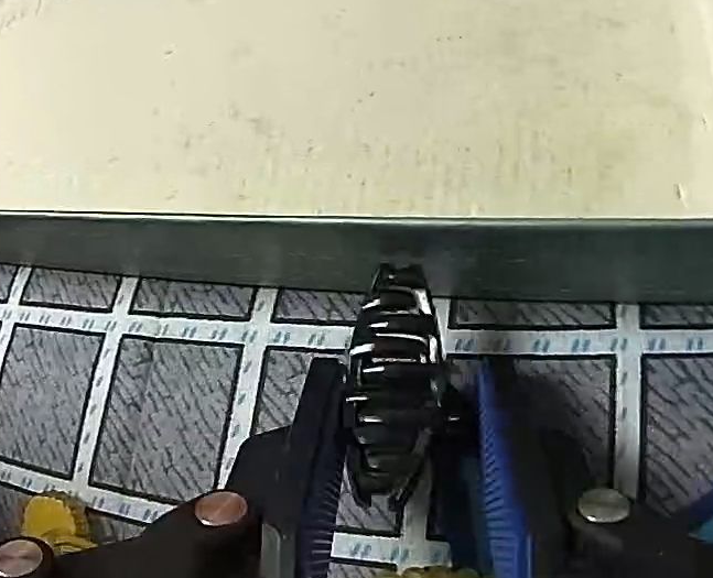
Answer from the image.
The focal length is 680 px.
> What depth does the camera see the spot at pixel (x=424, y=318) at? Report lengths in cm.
Roughly 12.1 cm from the viewpoint.
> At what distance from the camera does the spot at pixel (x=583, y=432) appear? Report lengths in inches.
The camera is 4.9 in from the spot at pixel (x=583, y=432).
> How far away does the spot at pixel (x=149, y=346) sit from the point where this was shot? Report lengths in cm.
The spot at pixel (x=149, y=346) sits about 15.8 cm away.
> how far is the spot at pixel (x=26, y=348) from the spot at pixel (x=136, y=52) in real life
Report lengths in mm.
Just about 99 mm.
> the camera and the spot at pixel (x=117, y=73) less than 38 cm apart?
Yes.
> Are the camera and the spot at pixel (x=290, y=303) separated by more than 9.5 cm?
Yes.
